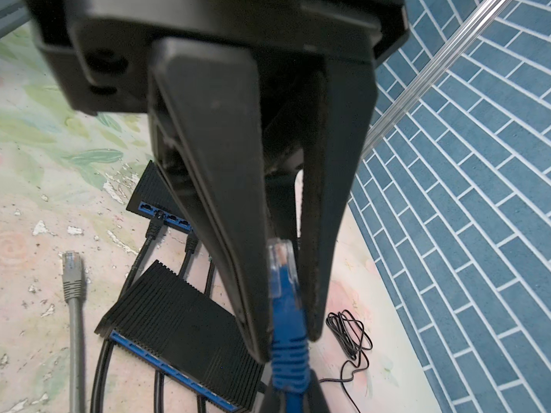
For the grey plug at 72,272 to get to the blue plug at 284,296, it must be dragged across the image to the right.
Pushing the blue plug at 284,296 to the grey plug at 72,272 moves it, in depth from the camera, farther
